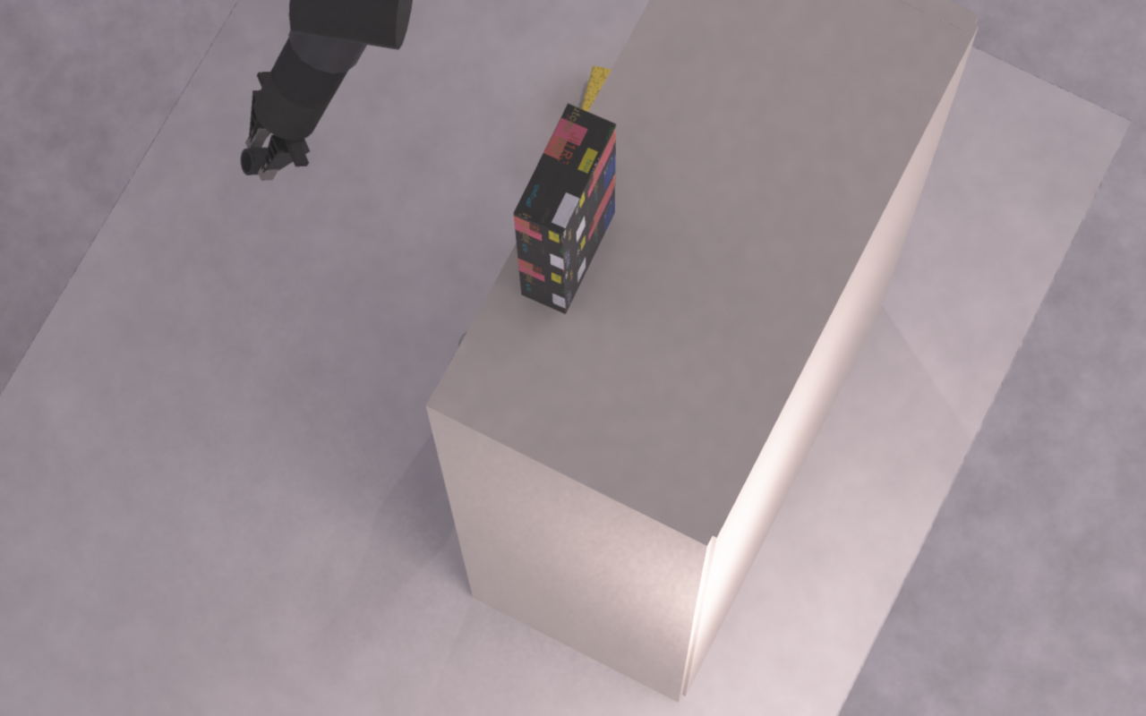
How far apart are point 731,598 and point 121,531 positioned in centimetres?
62.7

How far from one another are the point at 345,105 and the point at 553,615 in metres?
0.635

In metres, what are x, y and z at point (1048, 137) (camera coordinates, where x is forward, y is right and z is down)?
(2.792, 0.505, -0.234)

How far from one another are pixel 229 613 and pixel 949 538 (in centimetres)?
114.0

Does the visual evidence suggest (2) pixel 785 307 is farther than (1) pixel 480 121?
No

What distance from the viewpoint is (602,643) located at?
2531 millimetres

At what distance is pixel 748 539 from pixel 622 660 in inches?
10.21

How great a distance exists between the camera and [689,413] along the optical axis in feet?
6.372

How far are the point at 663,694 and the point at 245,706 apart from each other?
16.46 inches

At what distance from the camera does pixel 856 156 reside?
1.997 metres

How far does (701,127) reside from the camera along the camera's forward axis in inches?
78.93

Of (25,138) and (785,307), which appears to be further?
(25,138)

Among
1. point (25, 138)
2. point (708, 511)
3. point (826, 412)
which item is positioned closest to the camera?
point (708, 511)

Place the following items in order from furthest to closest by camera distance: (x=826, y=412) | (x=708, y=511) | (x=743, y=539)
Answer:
(x=826, y=412), (x=743, y=539), (x=708, y=511)

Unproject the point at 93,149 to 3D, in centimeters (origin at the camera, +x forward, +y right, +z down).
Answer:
(359.5, -65.5, -28.5)

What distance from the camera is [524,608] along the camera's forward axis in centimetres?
256.3

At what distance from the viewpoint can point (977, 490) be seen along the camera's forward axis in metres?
3.449

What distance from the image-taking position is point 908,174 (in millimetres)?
2059

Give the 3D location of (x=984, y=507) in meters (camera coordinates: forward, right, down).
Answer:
(3.443, 0.538, 0.196)

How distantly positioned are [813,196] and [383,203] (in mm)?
879

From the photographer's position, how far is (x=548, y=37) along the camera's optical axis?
2.830m

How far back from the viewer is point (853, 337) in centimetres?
246.2
